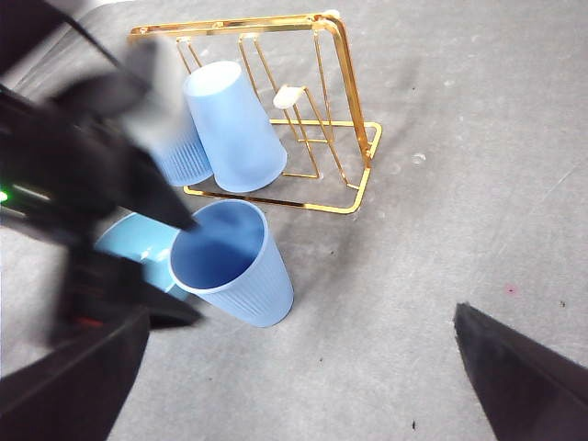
3D dist the point at x=466, y=259 to the point at x=36, y=250 = 20.2 inches
camera range to the point at x=36, y=250 = 21.0 inches
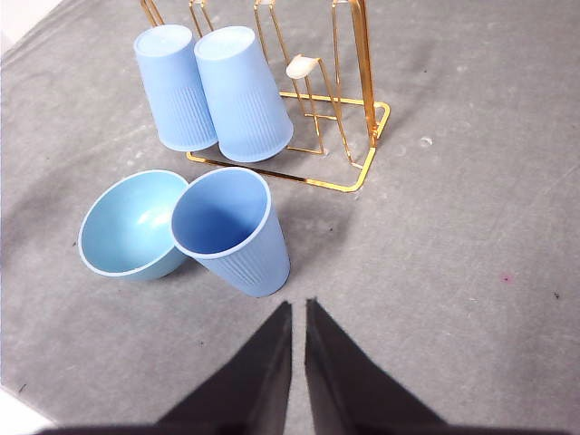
3D dist the point at x=40, y=176 to the point at x=130, y=217 = 8.4 inches
camera range to the point at x=40, y=176 = 22.0 inches
